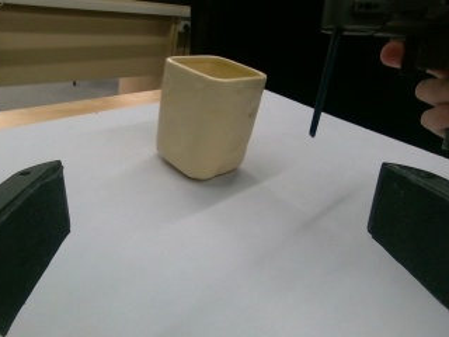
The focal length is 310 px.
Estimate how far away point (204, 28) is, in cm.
146.6
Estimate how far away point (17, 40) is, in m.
1.35
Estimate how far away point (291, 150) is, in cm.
42.4
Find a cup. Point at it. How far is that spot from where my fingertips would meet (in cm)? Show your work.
Where the fingertips would meet: pixel (213, 173), depth ≈ 11.2 cm
Cup: pixel (212, 87), depth ≈ 26.7 cm
Ahead = object depth − fingertip depth = 26.7 − 11.2 = 15.5 cm
Right of the fingertips ≈ 1.3 cm
Down from the fingertips ≈ -7.3 cm
Total distance = √(ahead² + right² + down²) = √(15.5² + 1.3² + (-7.3)²) = 17.2 cm
